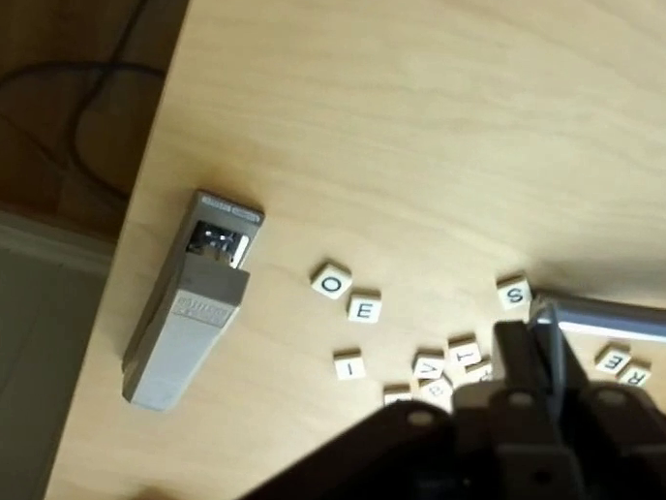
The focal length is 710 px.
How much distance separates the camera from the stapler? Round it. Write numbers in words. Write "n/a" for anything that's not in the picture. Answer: Thirty-six centimetres
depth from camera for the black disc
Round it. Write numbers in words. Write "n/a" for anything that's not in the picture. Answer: n/a
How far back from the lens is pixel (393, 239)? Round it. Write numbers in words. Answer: Forty-one centimetres
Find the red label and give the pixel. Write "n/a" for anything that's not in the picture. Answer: n/a
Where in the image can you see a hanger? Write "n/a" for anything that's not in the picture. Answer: n/a
